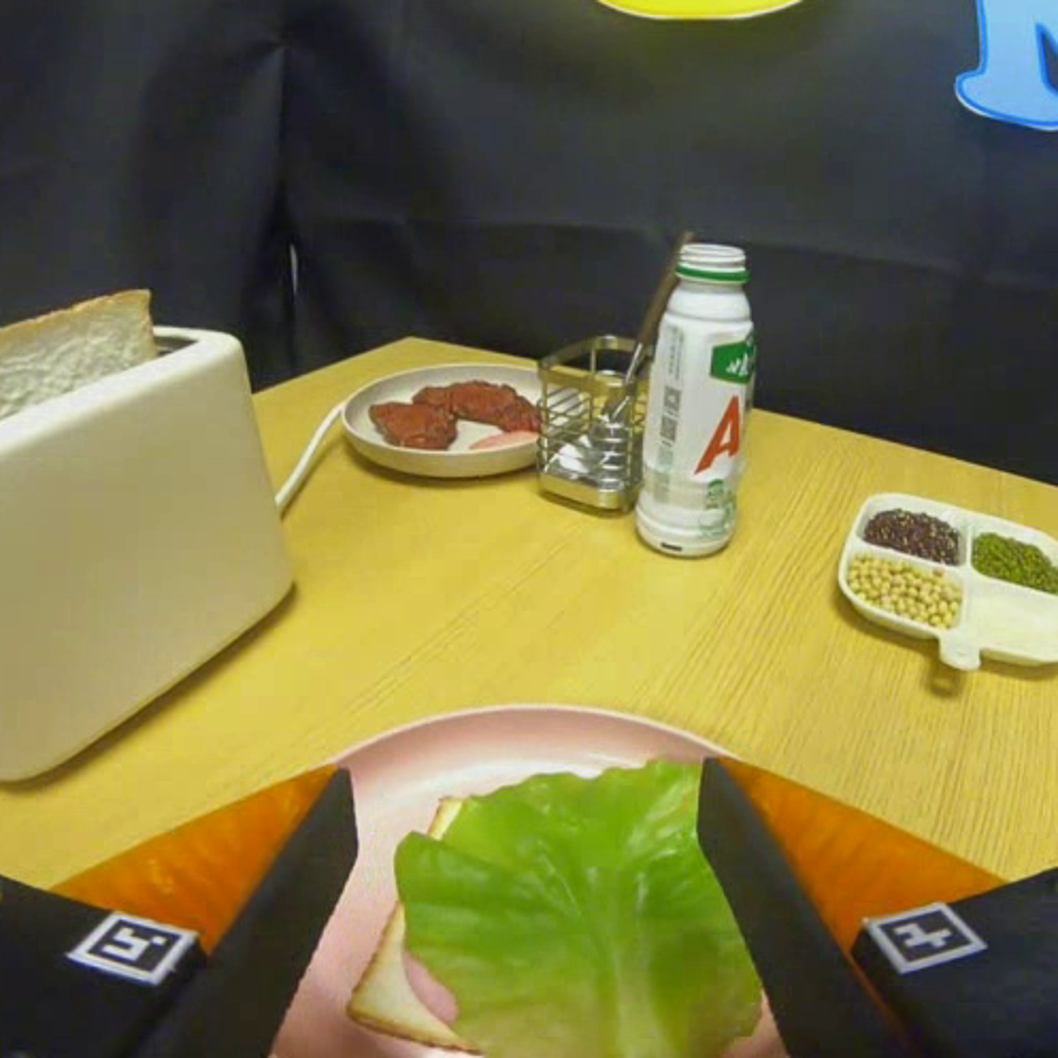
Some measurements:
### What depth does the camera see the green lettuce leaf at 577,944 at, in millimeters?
153 millimeters

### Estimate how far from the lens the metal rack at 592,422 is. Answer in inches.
17.7 inches

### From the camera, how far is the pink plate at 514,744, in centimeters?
26.6 centimeters

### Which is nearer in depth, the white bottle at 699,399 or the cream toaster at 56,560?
The cream toaster

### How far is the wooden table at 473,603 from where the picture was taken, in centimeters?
37.9 centimeters

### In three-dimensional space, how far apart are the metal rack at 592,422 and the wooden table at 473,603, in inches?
6.3 inches

